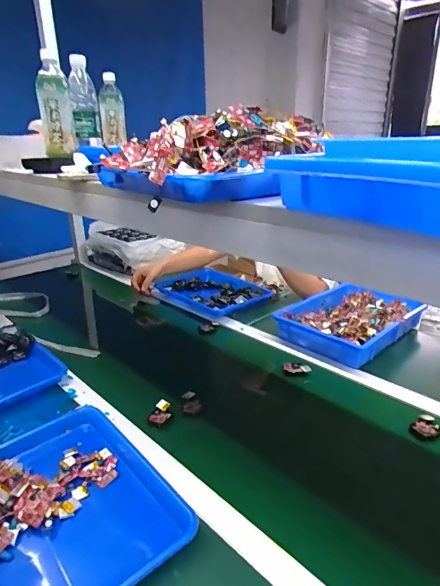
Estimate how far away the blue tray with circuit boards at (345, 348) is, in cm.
103.0
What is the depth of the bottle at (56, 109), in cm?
78.6
